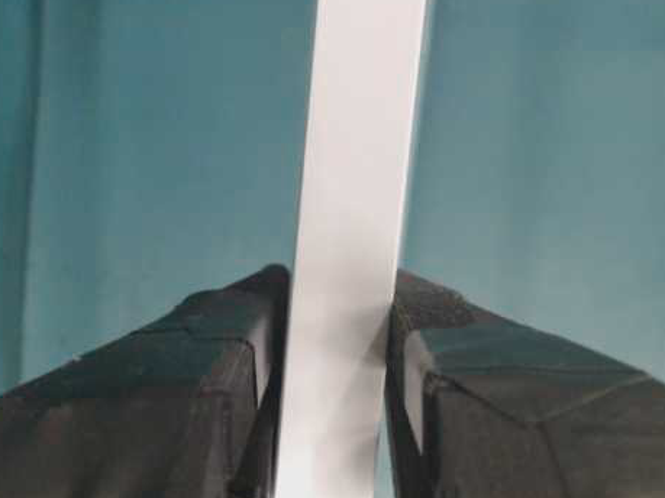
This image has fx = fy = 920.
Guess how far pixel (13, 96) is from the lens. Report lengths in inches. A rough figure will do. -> about 18 in
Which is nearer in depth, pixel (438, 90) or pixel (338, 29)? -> pixel (338, 29)
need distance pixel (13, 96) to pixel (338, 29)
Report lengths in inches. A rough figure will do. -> about 14 in
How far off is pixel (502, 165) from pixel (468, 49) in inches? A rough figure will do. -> about 2 in
